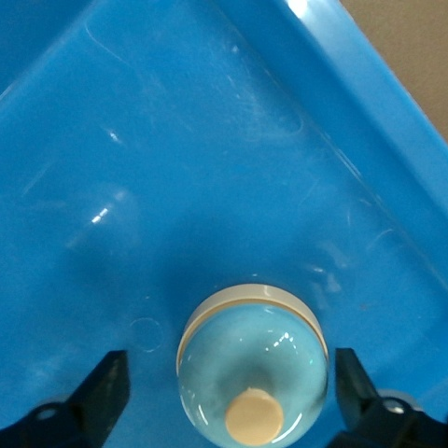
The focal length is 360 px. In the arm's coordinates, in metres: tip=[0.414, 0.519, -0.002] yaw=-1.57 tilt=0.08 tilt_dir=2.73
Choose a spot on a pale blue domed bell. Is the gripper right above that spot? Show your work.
Pale blue domed bell: pixel (253, 360)
Where the gripper would land: (231, 356)
Offset right in the picture ≈ 0.011 m
Offset up in the picture ≈ 0.019 m
Picture right, in the arm's axes = (cos(yaw), sin(yaw)) = (cos(-1.57), sin(-1.57)) = (0.001, -1.000)
Picture up, in the arm's axes = (-sin(yaw), cos(yaw)) = (1.000, 0.001)
Move = offset right · picture right + offset up · picture up = 0.011 · (0.001, -1.000) + 0.019 · (1.000, 0.001) = (0.019, -0.011) m
Target = tip + move = (0.414, 0.519) + (0.019, -0.011) = (0.433, 0.508) m
Distance to move = √(0.019² + (-0.011)²) = 0.022 m
Lined up (within 0.02 m)? 0.022 ≥ 0.02, so no
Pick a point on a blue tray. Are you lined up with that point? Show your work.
Blue tray: pixel (402, 120)
Where the gripper would land: (231, 356)
Offset right in the picture ≈ 0.060 m
Offset up in the picture ≈ 0.100 m
Picture right, in the arm's axes = (cos(yaw), sin(yaw)) = (cos(-1.57), sin(-1.57)) = (0.001, -1.000)
Picture up, in the arm's axes = (-sin(yaw), cos(yaw)) = (1.000, 0.001)
Move = offset right · picture right + offset up · picture up = 0.060 · (0.001, -1.000) + 0.100 · (1.000, 0.001) = (0.100, -0.060) m
Target = tip + move = (0.414, 0.519) + (0.100, -0.060) = (0.514, 0.459) m
Distance to move = √(0.100² + (-0.060)²) = 0.117 m
Lined up (within 0.02 m)? 0.117 ≥ 0.02, so no
